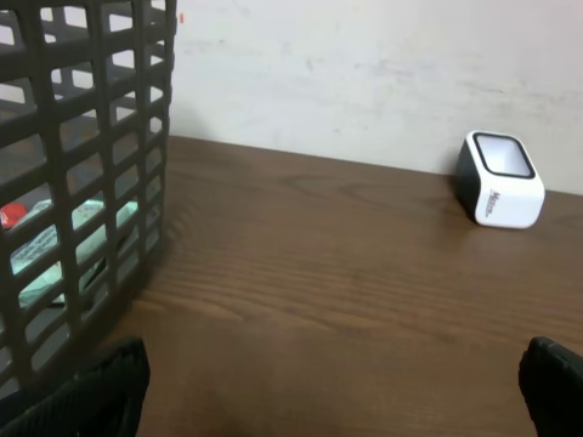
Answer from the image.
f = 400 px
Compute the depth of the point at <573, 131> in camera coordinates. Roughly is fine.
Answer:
56 centimetres
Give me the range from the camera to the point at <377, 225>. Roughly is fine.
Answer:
46 centimetres
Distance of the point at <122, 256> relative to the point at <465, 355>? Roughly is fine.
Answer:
27 centimetres
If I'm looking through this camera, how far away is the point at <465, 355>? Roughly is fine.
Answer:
30 centimetres
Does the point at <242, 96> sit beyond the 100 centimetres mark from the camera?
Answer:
no
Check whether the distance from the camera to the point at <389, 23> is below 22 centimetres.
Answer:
no
